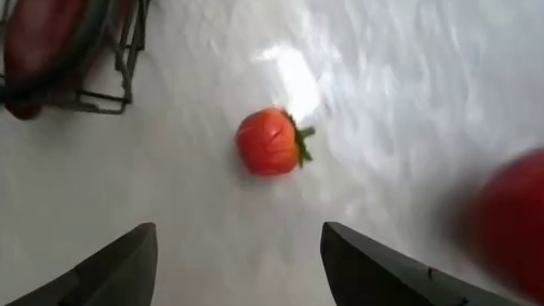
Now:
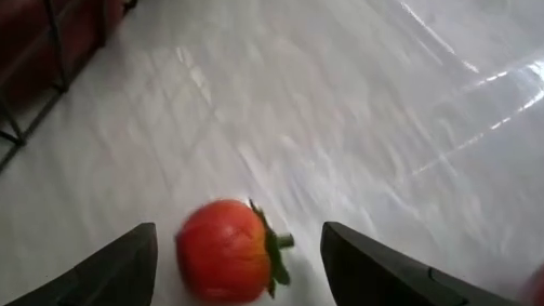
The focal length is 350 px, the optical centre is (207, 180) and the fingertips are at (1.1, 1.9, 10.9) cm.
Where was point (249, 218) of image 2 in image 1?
[284, 124]
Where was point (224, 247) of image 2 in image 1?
[266, 145]
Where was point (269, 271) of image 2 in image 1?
[298, 155]
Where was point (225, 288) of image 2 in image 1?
[267, 168]
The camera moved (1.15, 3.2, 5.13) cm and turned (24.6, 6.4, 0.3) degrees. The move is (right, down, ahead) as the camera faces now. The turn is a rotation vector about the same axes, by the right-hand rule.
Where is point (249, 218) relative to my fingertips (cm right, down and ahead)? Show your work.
In image 1: (284, 124)
Lens distortion: small
Corrected for the turn = (284, 124) rotated by (-24.6, -6.4, -0.3) degrees = (245, 277)
Parallax in y = 277 - 218 = 59 px
Pixels from centre = 277 - 180 = 97 px
Depth = (focal length * move down - pixels from centre * move ahead) / parallax = (350 * 3.2 - 97 * 5.13) / 59 = (1120 - 497.61) / 59 = 622.39 / 59 = 10.5 cm
Right of the camera = (x - centre x) * depth / focal length = (249 - 207) * 10.5 / 350 = 1.3 cm
Down from the camera = (y - centre y) * depth / focal length = (218 - 180) * 10.5 / 350 = 1.1 cm
From the fingertips = (right, down, depth) - fingertips = (1.3, 1.1, 10.5) - (1.1, 1.9, 10.9) = (0.2, -0.8, -0.4) cm
Between the fingers? yes
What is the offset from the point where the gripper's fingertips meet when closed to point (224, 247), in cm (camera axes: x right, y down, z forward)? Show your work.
In image 1: (266, 145)
Lens distortion: small
Corrected for the turn = (266, 145) rotated by (-24.6, -6.4, -0.3) degrees = (228, 299)
Parallax in y = 299 - 247 = 52 px
Pixels from centre = 299 - 180 = 119 px
Depth = (focal length * move down - pixels from centre * move ahead) / parallax = (350 * 3.2 - 119 * 5.13) / 52 = (1120 - 610.47) / 52 = 509.53 / 52 = 9.8 cm
Right of the camera = (x - centre x) * depth / focal length = (224 - 207) * 9.8 / 350 = 0.5 cm
Down from the camera = (y - centre y) * depth / focal length = (247 - 180) * 9.8 / 350 = 1.9 cm
From the fingertips = (right, down, depth) - fingertips = (0.5, 1.9, 9.8) - (1.1, 1.9, 10.9) = (-0.6, 0.0, -1.1) cm
Between the fingers? yes
